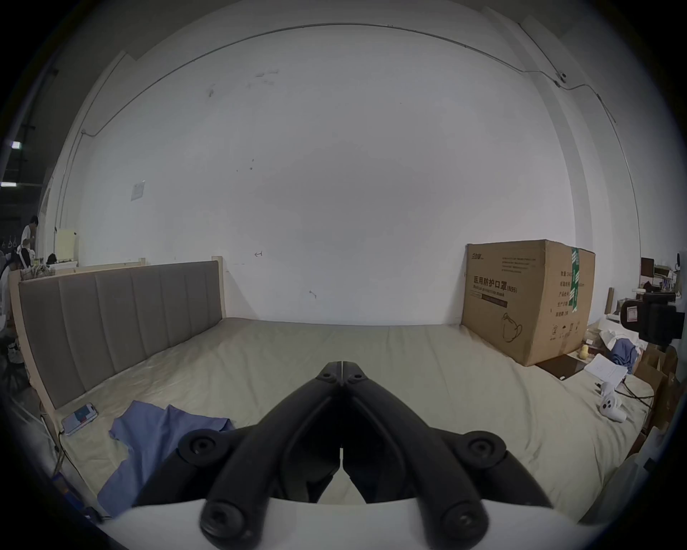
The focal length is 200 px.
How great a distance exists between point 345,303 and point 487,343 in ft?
2.611

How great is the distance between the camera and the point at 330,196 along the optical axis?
1095 mm

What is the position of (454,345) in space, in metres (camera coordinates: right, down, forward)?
(0.512, 0.319, 0.819)

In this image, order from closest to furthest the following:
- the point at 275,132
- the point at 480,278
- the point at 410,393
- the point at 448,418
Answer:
the point at 448,418, the point at 410,393, the point at 480,278, the point at 275,132

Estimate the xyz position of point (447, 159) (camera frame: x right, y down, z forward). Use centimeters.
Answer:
(65.5, -73.4, 104.0)

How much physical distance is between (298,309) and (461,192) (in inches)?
48.52

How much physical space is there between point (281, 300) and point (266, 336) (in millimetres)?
296

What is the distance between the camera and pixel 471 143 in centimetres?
101.1

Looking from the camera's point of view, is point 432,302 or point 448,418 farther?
point 432,302

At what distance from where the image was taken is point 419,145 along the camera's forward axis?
1.038 m

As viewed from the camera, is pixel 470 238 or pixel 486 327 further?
pixel 470 238

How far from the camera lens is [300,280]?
114.6 centimetres

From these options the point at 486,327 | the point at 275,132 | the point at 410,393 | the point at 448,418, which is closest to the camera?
the point at 448,418

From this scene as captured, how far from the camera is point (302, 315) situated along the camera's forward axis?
116.3cm

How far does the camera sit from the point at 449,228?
1093 mm

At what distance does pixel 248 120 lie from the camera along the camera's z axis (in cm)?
104.2

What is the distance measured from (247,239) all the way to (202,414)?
99.1 centimetres

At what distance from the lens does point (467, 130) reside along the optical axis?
1.000 meters

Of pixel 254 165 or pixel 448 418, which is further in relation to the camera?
pixel 254 165

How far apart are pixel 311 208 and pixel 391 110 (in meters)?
0.856

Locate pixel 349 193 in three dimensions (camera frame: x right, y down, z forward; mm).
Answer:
(30, -466, 1090)

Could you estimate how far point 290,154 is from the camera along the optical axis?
107.0 centimetres

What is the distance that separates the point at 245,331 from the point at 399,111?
1.609m
